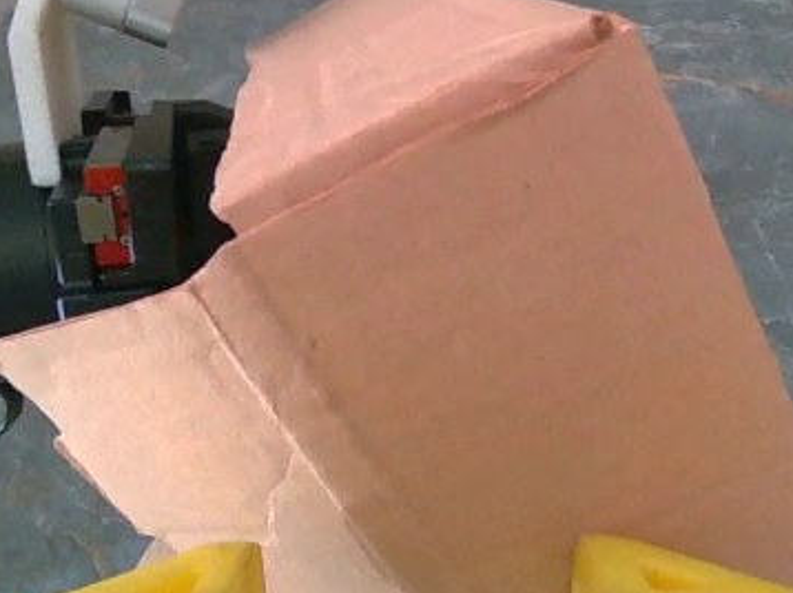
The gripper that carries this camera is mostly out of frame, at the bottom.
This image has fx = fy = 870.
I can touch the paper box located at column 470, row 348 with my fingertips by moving 0.005 m right, 0.026 m up and 0.005 m forward.
